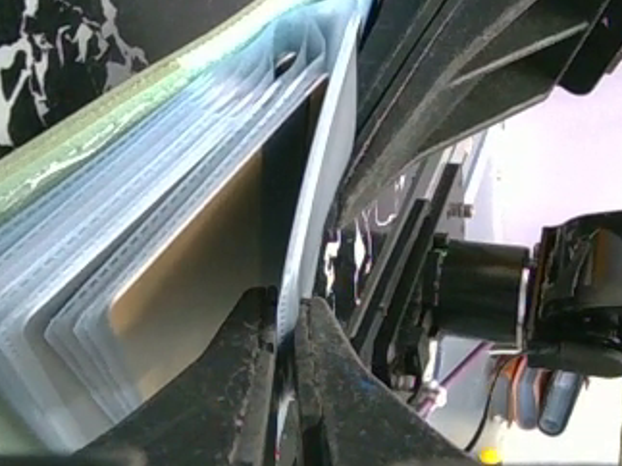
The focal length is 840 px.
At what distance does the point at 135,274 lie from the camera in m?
0.115

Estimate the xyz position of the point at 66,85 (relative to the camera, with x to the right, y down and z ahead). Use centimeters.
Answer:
(-5.4, -3.3, 18.4)

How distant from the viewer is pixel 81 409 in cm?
12.7

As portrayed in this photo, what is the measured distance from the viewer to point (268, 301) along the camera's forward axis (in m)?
0.136

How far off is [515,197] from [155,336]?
0.737m

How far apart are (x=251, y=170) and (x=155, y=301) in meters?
0.025

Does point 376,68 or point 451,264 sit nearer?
point 376,68

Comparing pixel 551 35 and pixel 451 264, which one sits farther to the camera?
pixel 451 264

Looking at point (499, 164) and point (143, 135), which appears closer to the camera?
point (143, 135)

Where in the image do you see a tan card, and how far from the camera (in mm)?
(195, 251), 127 mm

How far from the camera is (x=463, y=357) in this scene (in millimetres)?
695

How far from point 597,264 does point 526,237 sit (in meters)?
0.376

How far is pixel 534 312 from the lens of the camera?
1.619 ft

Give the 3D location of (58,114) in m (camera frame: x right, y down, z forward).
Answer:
(-0.055, -0.026, 0.181)

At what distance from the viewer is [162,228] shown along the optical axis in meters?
0.120

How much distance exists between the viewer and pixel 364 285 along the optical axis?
1.378 ft

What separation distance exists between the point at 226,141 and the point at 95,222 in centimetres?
2.3

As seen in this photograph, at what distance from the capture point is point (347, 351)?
111 millimetres
